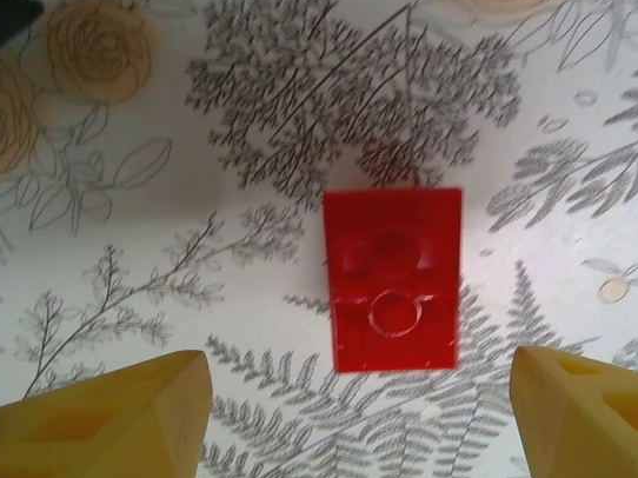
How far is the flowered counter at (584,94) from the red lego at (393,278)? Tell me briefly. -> My estimate is 0.070 metres.
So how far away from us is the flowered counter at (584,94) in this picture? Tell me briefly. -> That's 0.119 metres.
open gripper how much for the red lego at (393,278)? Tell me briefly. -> 0.031 metres wide.
